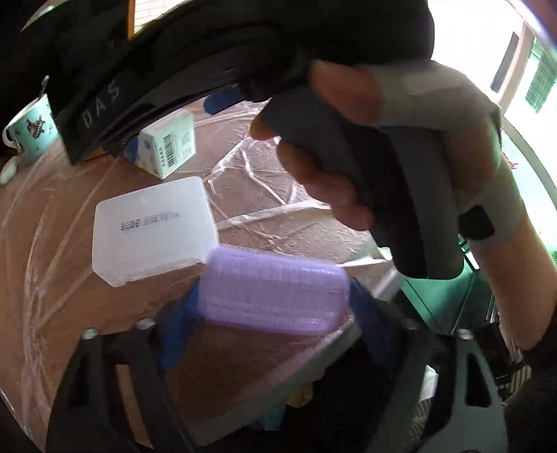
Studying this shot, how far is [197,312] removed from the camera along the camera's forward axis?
90 millimetres

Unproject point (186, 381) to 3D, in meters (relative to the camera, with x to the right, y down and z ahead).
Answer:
(-0.049, 0.083, 0.087)

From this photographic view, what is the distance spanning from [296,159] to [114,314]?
5.31 inches

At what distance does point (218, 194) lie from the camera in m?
0.16

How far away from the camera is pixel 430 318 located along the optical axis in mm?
767

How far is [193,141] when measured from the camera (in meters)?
0.17

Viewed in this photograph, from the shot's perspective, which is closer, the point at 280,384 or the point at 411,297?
the point at 280,384

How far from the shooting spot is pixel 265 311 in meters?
0.09

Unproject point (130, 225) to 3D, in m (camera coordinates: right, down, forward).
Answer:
(-0.086, -0.001, 0.105)

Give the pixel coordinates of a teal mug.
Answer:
[29, 128]

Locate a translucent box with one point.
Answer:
(153, 229)

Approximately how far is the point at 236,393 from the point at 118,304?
0.09 metres

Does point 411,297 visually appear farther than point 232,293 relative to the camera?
Yes

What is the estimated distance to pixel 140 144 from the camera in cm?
13.8

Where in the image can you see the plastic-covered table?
(52, 227)

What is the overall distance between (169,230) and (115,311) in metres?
0.07

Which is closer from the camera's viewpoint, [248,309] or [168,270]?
[248,309]

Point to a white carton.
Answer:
[167,144]

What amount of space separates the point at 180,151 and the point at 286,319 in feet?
0.52

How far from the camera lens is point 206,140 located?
200 millimetres

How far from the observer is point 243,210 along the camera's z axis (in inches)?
6.19
